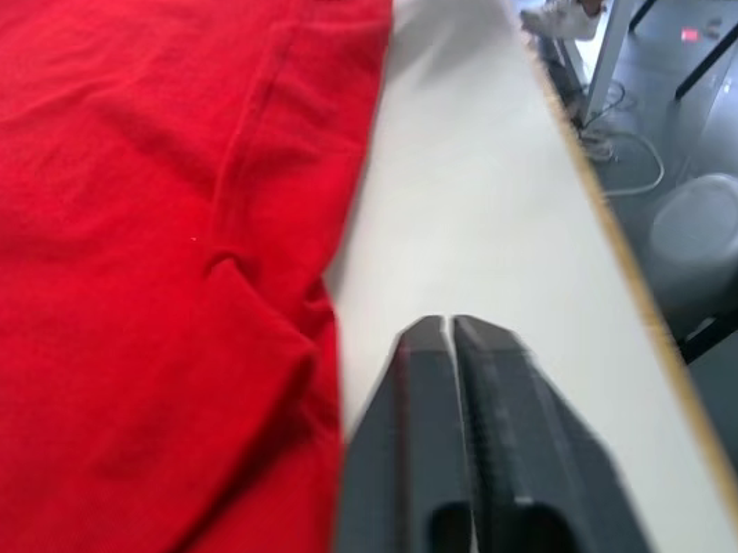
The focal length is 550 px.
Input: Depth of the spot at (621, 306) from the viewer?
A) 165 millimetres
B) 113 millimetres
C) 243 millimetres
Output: A) 165 millimetres
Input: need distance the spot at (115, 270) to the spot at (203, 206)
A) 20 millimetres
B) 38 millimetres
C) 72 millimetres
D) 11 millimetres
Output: B) 38 millimetres
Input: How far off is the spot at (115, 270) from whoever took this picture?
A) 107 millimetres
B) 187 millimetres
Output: B) 187 millimetres
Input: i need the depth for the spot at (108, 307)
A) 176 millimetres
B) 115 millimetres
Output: A) 176 millimetres
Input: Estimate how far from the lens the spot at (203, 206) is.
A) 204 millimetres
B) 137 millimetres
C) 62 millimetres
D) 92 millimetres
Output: A) 204 millimetres
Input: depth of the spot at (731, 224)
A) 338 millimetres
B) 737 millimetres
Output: A) 338 millimetres
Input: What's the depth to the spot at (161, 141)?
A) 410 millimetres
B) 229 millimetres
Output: B) 229 millimetres
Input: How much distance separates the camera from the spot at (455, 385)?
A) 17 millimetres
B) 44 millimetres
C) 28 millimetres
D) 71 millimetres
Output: D) 71 millimetres
